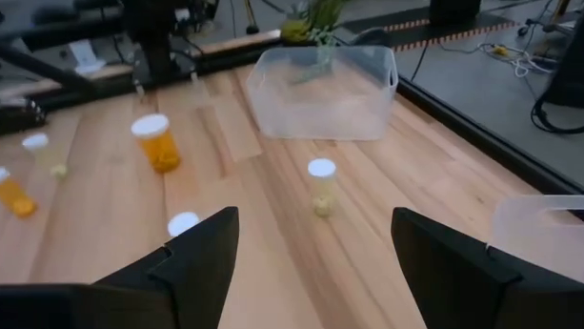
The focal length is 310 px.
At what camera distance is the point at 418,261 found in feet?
0.29

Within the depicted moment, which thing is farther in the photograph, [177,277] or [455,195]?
[455,195]

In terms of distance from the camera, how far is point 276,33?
2.446 feet

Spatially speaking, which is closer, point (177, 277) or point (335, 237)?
point (177, 277)

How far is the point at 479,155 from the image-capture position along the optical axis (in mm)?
382

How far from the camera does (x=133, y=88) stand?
60.5 centimetres

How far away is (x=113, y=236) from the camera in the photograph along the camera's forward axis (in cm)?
33.5

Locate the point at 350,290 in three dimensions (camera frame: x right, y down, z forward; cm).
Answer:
(5.0, 10.9, 26.7)

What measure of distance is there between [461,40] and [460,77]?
0.75 m

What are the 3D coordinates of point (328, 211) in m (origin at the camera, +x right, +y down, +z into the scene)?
(0.039, 0.050, 0.331)

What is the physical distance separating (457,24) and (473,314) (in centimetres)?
365.7

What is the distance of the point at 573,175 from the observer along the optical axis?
143.0 centimetres

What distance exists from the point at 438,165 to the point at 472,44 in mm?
2855

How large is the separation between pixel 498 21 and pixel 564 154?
6.815 feet

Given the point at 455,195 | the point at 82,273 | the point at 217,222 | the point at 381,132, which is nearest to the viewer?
the point at 217,222

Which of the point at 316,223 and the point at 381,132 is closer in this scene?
the point at 316,223

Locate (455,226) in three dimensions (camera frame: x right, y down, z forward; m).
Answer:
(0.163, 0.062, 0.306)

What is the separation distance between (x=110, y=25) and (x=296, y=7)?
60.4 centimetres

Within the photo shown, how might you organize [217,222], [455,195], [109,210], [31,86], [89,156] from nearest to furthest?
[217,222] < [455,195] < [109,210] < [89,156] < [31,86]

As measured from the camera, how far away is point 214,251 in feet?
0.26

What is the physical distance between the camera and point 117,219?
0.35 meters

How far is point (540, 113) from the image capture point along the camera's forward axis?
1.73 metres

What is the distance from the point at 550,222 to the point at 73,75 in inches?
29.21
